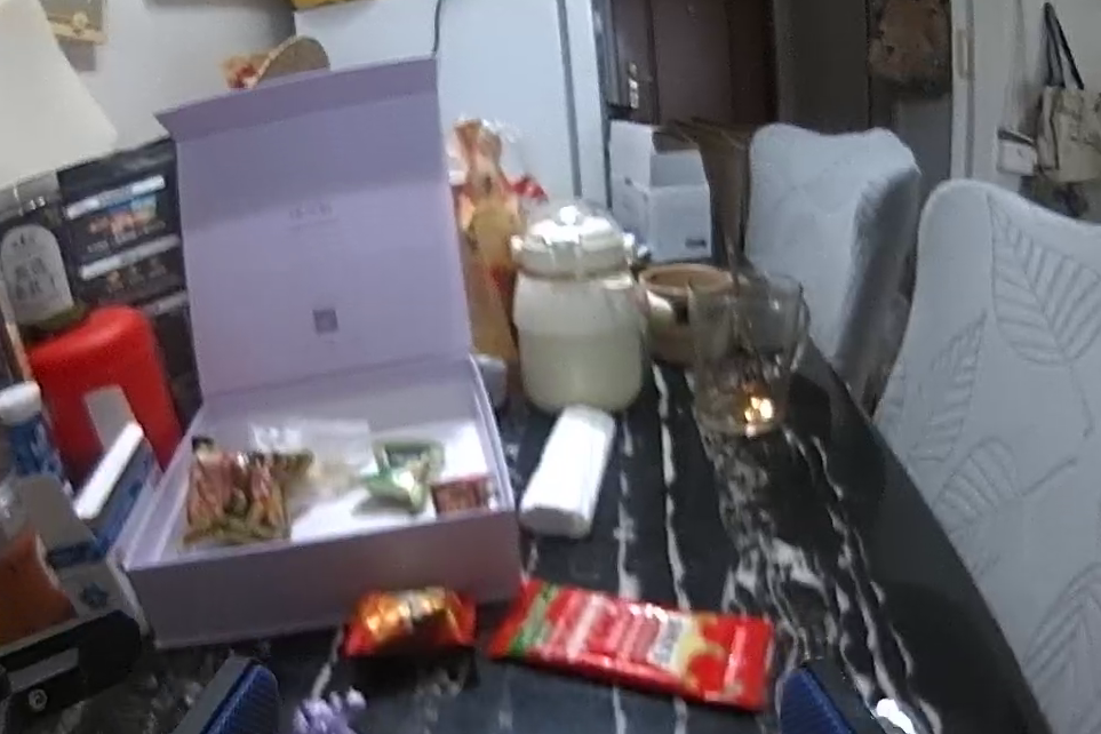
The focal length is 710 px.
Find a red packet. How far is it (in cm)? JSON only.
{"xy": [675, 653], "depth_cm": 32.6}
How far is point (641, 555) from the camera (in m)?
0.410
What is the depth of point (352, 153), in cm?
51.3
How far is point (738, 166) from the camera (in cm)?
101.7
